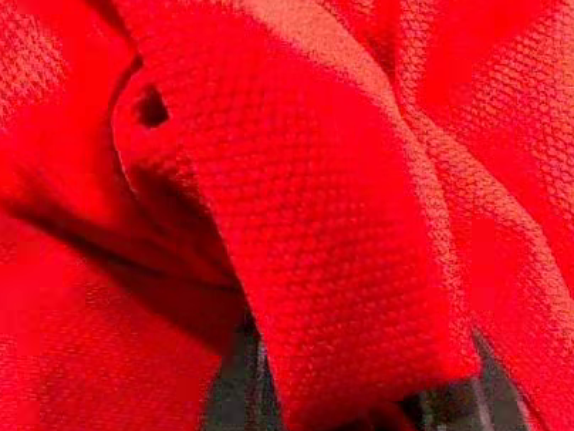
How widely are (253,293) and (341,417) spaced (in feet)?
0.064

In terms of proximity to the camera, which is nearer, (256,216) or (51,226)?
(256,216)

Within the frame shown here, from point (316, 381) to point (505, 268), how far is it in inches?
1.56

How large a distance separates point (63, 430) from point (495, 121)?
0.082 meters

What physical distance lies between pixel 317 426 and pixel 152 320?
0.039 m

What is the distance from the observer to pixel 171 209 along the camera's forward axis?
0.084 m

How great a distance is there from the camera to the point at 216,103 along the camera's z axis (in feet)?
0.196

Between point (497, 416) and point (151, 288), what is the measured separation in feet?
0.185

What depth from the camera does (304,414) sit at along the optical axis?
0.068 meters

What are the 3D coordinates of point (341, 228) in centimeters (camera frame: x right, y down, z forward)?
(0.6, 0.1, 6.1)

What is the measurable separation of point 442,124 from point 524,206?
0.018 meters

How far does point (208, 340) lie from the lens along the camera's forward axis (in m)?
0.098

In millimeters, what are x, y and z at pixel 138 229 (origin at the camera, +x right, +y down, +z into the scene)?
(-23, 2, 88)

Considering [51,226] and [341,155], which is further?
[51,226]

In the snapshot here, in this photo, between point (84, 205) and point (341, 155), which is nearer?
point (341, 155)

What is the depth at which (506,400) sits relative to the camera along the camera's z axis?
0.236ft

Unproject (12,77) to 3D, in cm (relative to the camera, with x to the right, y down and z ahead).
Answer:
(-3.9, -2.0, 8.1)

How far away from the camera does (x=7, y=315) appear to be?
9.0 centimetres

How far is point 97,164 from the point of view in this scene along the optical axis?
86 mm

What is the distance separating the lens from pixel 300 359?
6.5 cm

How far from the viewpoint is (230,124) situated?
2.36 inches
